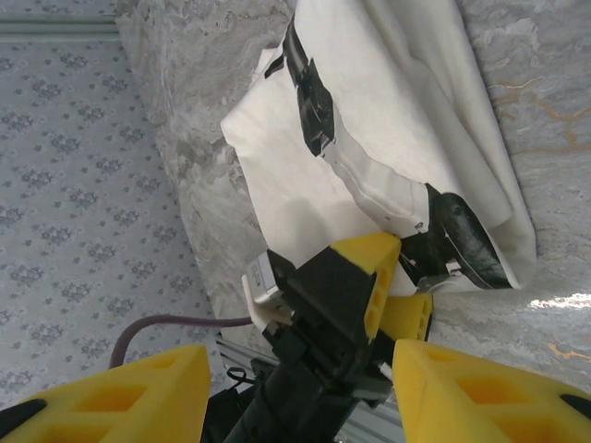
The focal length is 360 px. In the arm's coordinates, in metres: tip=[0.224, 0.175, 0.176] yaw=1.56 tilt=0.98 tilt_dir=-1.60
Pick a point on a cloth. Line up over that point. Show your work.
Cloth: at (362, 131)
Where the gripper would land: (572, 211)
Error right in the image ≈ -0.097 m
Error up in the image ≈ 0.031 m
Image right, in the arm's axes = (cos(yaw), sin(yaw)) = (cos(1.56), sin(1.56)) = (0.011, 1.000)
Image up, in the arm's axes = (-sin(yaw), cos(yaw)) = (-1.000, 0.011)
Move = error right * image right + error up * image up = -0.097 * (0.011, 1.000) + 0.031 * (-1.000, 0.011) = (-0.032, -0.097) m
Target = tip + move = (0.224, 0.175) + (-0.032, -0.097) = (0.192, 0.078) m
Distance to move = sqrt((-0.032)^2 + (-0.097)^2) = 0.102 m
Lined up to begin with (within 0.02 m)? 0.102 >= 0.02, so no
